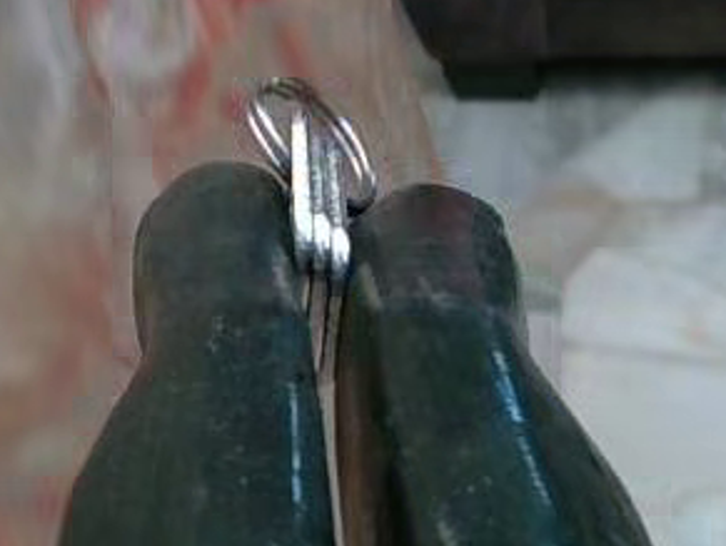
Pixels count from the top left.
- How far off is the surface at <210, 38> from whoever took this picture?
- 52 cm
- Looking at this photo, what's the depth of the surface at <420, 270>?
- 8 cm
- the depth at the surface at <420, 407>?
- 7 cm
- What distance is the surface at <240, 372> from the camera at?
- 7 cm
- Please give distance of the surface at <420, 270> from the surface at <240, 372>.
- 2 cm
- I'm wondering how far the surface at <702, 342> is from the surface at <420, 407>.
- 104 cm
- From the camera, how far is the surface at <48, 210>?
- 41 cm
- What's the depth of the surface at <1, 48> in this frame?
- 39 cm
